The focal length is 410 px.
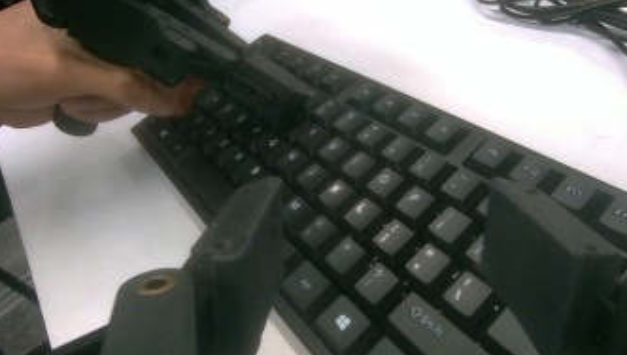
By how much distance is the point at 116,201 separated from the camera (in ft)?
0.913

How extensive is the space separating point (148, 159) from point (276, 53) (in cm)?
11.9

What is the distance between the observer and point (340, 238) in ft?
0.591

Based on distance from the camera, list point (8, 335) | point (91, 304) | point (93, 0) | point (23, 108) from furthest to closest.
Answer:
point (8, 335) → point (23, 108) → point (91, 304) → point (93, 0)

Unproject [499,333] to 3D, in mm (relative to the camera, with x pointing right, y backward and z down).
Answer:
(62, -131, 52)

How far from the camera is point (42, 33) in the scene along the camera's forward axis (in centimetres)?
22.9

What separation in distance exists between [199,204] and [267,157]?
0.148ft

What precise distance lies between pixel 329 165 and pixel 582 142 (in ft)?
0.418

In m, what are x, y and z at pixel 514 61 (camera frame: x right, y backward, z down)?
(0.127, -0.250, -0.074)

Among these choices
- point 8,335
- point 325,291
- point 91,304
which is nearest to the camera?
point 325,291

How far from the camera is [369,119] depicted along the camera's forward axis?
0.222m

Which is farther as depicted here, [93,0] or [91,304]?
[91,304]

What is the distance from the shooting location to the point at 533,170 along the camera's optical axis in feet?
0.543

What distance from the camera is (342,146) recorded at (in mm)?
213

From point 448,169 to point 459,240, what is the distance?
39 millimetres

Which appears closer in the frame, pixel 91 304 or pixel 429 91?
pixel 91 304

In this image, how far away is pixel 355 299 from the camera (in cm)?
16.1

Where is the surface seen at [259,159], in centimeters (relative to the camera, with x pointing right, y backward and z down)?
(-3.0, -23.7, -1.0)

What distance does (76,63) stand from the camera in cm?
22.6

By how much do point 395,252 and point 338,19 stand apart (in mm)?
253

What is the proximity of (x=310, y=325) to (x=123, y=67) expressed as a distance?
168mm

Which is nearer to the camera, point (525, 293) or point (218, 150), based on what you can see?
point (525, 293)

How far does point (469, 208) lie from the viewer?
0.167m
